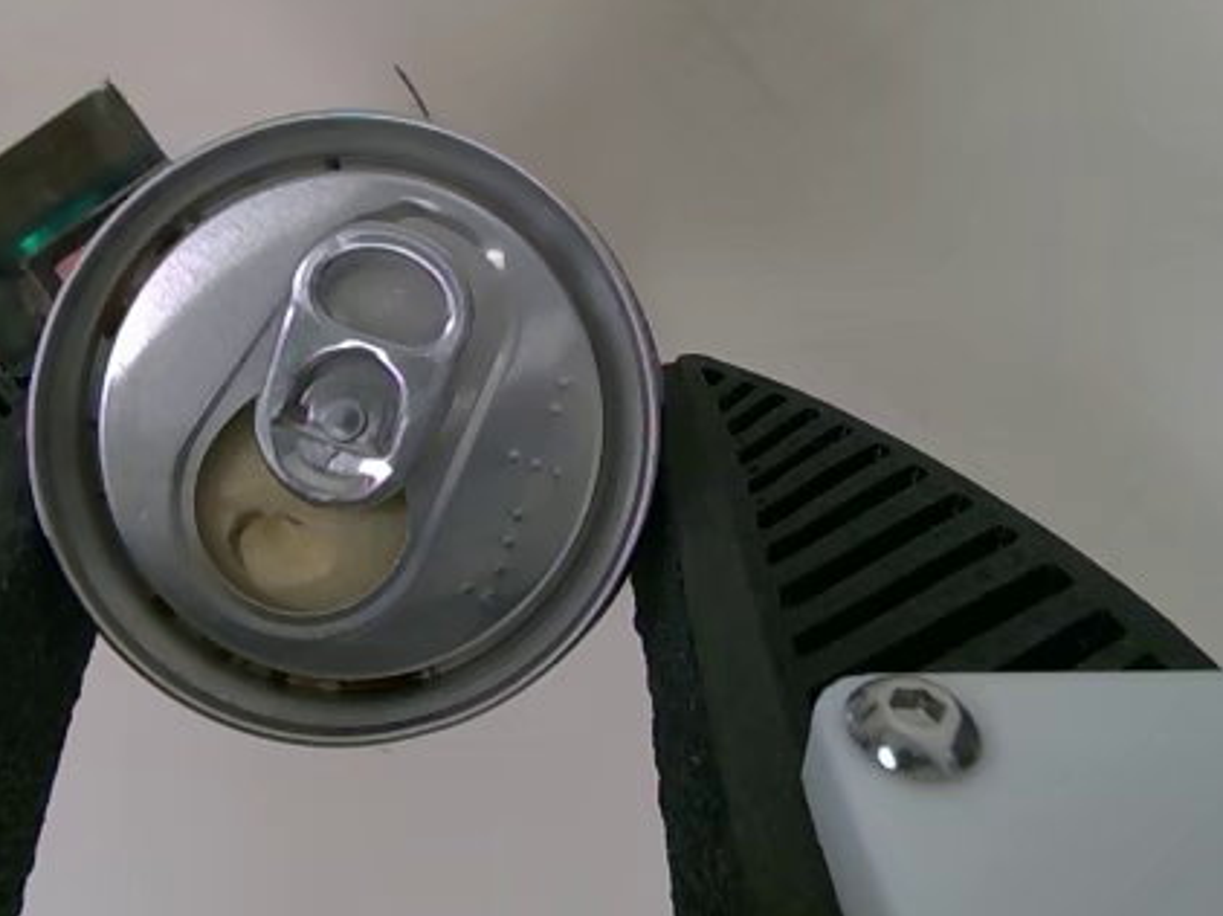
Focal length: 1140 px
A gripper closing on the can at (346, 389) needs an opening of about 5.3 cm.
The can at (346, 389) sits 9.5 cm from the camera.
